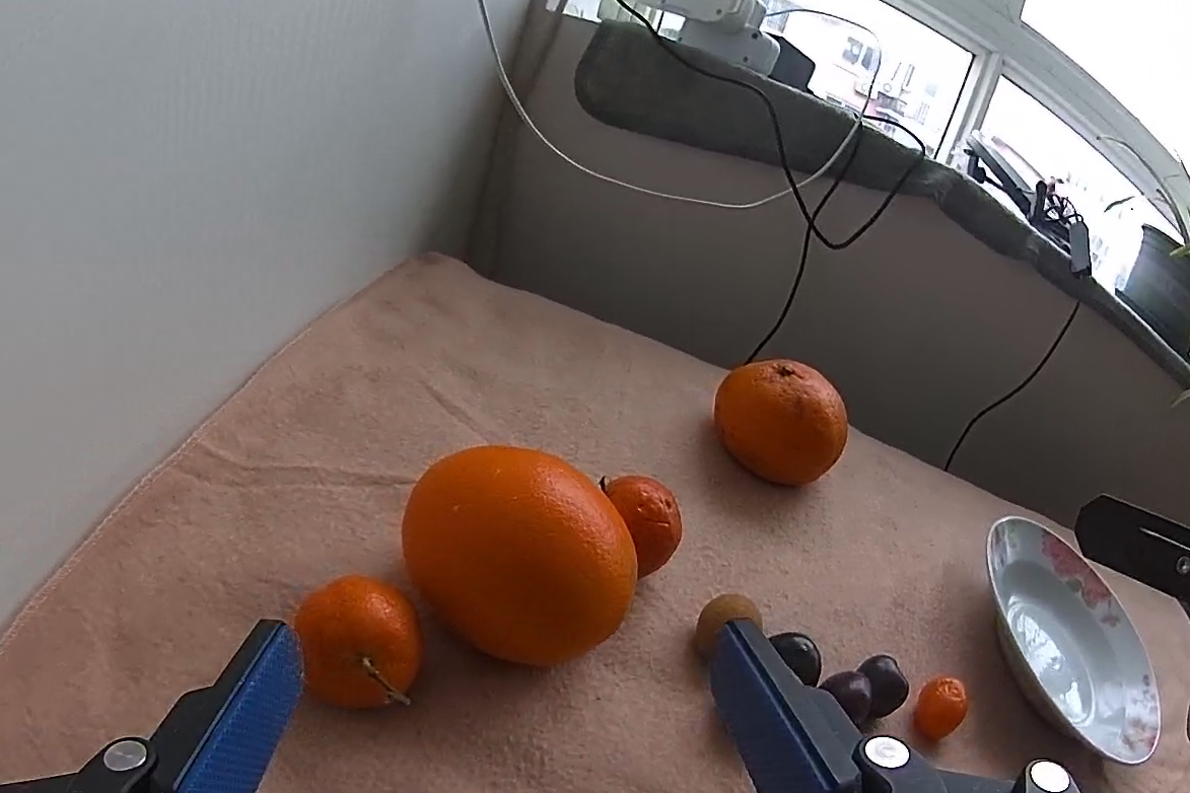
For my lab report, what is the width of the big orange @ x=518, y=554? Roughly 7.4 cm.
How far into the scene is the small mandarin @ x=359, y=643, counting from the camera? Roughly 15.7 cm.
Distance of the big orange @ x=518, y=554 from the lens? Roughly 17.2 cm.
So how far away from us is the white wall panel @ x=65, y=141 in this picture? Roughly 10.8 cm.
